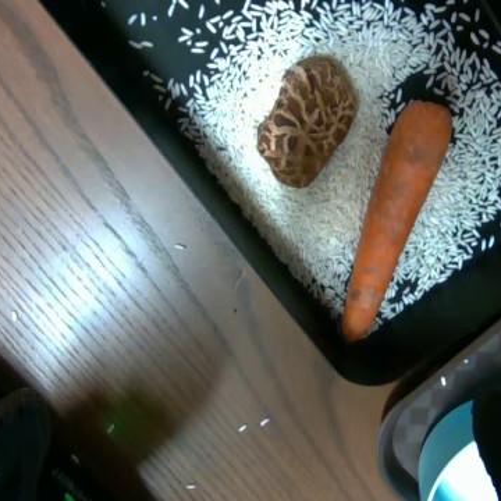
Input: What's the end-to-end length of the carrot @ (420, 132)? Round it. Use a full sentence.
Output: The physical length of the carrot @ (420, 132) comes to roughly 0.14 meters.
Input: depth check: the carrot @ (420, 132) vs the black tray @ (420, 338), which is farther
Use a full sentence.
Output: Looking at the carrot @ (420, 132) and the black tray @ (420, 338), the one further back is the black tray.
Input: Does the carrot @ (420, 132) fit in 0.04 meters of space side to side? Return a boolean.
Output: True
